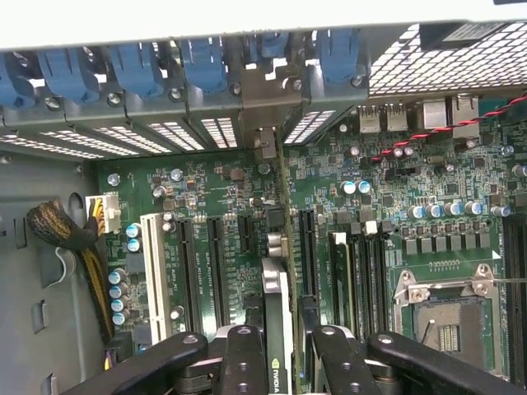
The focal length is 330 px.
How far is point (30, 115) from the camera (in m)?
0.106
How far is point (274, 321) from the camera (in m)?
0.145
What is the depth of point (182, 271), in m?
0.217
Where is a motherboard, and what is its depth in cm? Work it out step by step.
Location: (392, 242)
Endpoints: (106, 241), (510, 248)
Span in the image = √((510 - 106)² + (248 - 241)²) = 404 px
Physical span ≈ 28.0 cm
Distance = focal length · physical span / span in the image = 330 · 28.0 / 404 = 22.9 cm
